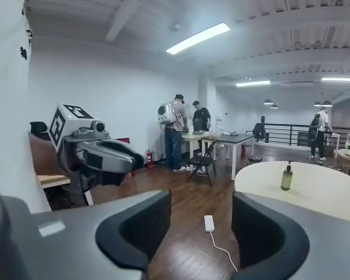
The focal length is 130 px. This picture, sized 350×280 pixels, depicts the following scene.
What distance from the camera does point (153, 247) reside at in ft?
0.245

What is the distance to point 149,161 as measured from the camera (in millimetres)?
2824

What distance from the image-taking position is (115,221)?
52 mm

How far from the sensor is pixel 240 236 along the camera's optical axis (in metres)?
0.070

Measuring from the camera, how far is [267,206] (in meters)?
0.056

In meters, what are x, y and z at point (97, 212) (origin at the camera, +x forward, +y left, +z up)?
(0.058, 0.040, -0.035)

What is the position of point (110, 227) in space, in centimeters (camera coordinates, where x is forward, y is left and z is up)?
(4.8, 2.9, -3.6)

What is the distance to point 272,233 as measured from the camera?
0.043m

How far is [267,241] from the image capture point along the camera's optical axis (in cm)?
4.4

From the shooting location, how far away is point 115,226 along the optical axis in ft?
0.164

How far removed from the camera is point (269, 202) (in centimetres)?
5.9
